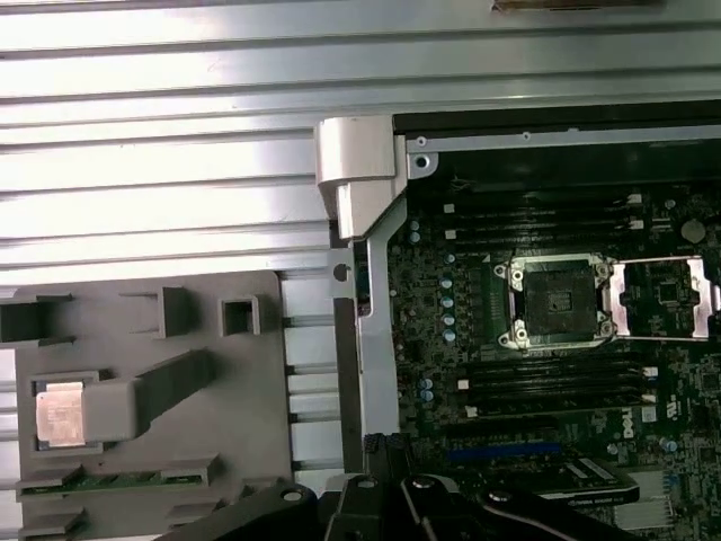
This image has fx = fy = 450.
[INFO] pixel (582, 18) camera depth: 0.38 m
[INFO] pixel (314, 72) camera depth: 0.38 m
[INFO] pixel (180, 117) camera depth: 0.37 m
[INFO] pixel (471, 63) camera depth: 0.38 m
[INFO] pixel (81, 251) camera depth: 0.37 m
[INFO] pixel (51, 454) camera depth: 0.35 m
